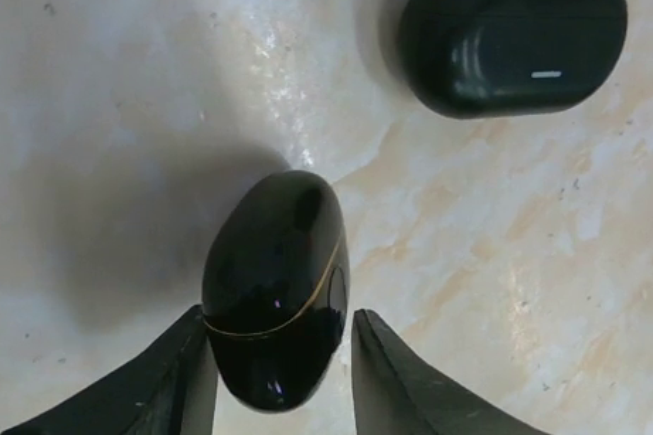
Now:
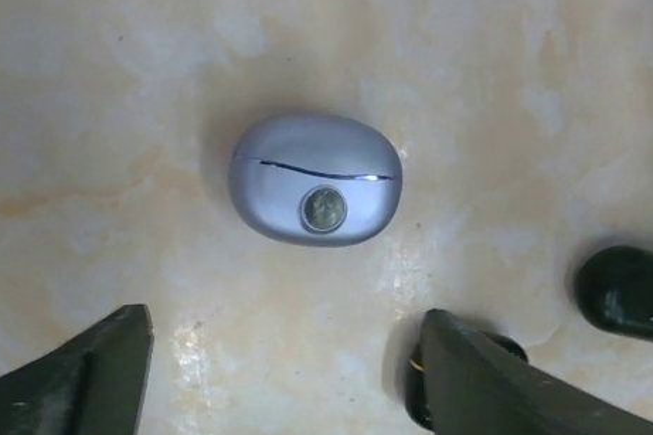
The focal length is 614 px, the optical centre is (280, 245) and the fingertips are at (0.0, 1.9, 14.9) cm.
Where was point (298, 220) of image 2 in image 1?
out of view
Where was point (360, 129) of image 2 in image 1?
out of view
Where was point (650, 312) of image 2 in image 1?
[529, 65]
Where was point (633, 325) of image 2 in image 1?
[506, 94]
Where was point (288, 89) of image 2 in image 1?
out of view
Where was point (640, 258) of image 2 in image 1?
out of view
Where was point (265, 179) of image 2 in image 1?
out of view
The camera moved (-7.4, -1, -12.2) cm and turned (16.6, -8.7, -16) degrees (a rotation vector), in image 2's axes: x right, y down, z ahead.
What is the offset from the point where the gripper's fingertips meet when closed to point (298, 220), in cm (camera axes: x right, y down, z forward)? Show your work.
In image 1: out of view, so can't triangulate
Depth ≈ 21.4 cm
Right of the camera = (x - centre x) × depth / focal length = (298 - 280) × 21.4 / 614 = 0.6 cm
Down from the camera = (y - centre y) × depth / focal length = (220 - 245) × 21.4 / 614 = -0.9 cm
Offset = (right, down, depth) - fingertips = (0.6, -0.9, 21.4) - (0.0, 1.9, 14.9) = (0.6, -2.8, 6.5) cm
Would closing now pinch that exact spot? no
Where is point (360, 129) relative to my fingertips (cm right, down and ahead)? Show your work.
In image 1: out of view, so can't triangulate
Depth ≈ 21.8 cm
Right of the camera = (x - centre x) × depth / focal length = (360 - 280) × 21.8 / 614 = 2.8 cm
Down from the camera = (y - centre y) × depth / focal length = (129 - 245) × 21.8 / 614 = -4.1 cm
Offset = (right, down, depth) - fingertips = (2.8, -4.1, 21.8) - (0.0, 1.9, 14.9) = (2.8, -6.0, 6.9) cm
Would closing now pinch that exact spot? no
